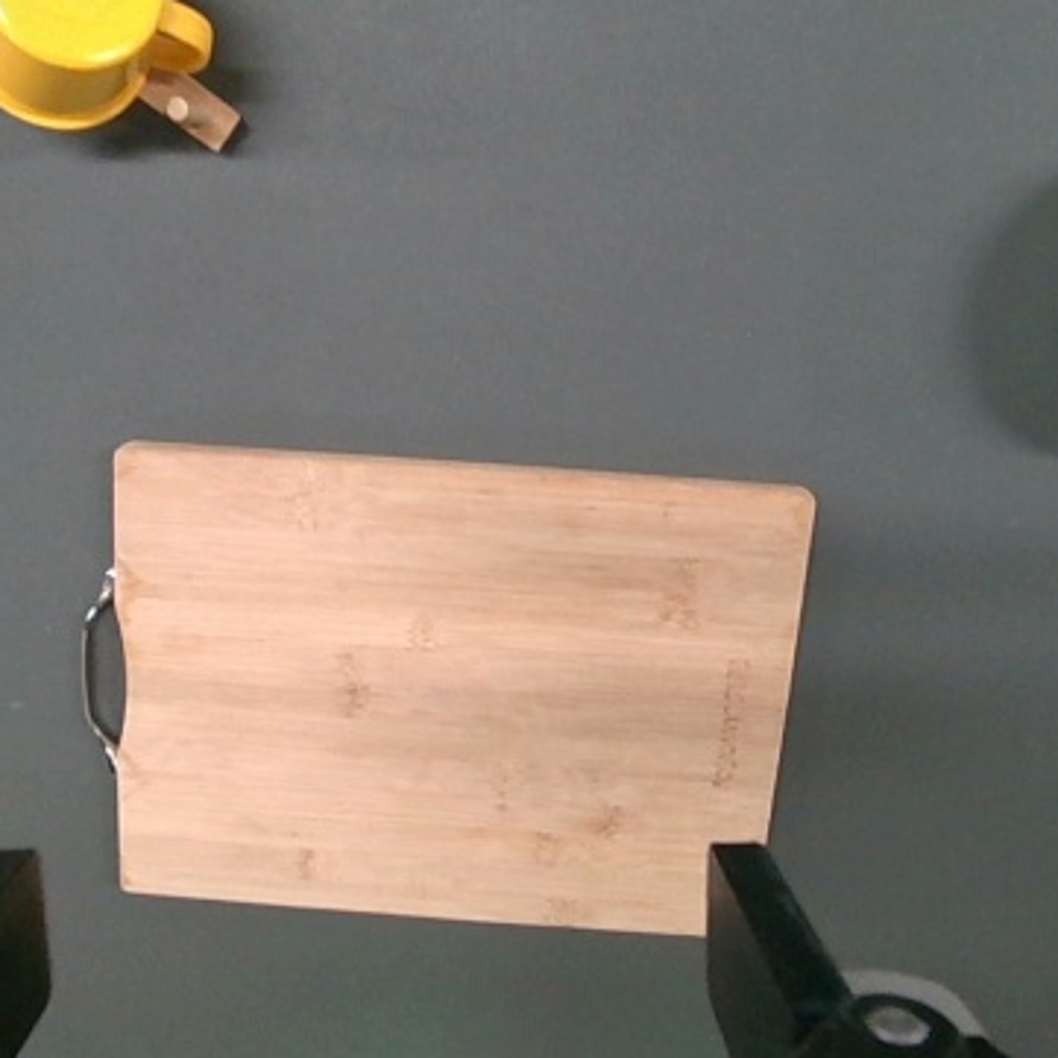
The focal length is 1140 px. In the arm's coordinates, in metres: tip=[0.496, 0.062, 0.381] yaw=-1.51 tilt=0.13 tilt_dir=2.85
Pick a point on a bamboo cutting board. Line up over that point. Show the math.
Bamboo cutting board: pixel (438, 690)
Where the gripper would land: (467, 450)
Error right in the picture ≈ -0.015 m
Error up in the picture ≈ -0.119 m
Picture right, in the arm's axes = (cos(yaw), sin(yaw)) = (cos(-1.51), sin(-1.51)) = (0.061, -0.998)
Picture up, in the arm's axes = (-sin(yaw), cos(yaw)) = (0.998, 0.061)
Move = error right × picture right + error up × picture up = -0.015 × (0.061, -0.998) + (-0.119) × (0.998, 0.061) = (-0.120, 0.008) m
Goal = tip + move = (0.496, 0.062) + (-0.120, 0.008) = (0.376, 0.070) m
Distance to move = √((-0.120)² + 0.008²) = 0.120 m
Lined up before moving (within 0.02 m)? 0.120 ≥ 0.02, so no
